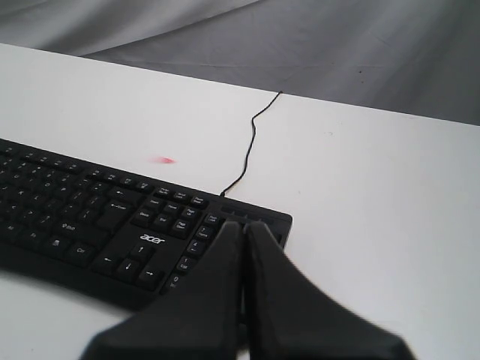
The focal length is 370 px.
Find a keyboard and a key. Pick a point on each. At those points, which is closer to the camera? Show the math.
Keyboard: pixel (110, 234), depth ~ 32.4 cm
Key: pixel (127, 270), depth ~ 29.3 cm
Depths: 29.3 < 32.4
Closer: key
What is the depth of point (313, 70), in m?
1.182
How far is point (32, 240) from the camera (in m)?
0.317
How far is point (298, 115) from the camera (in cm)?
60.9
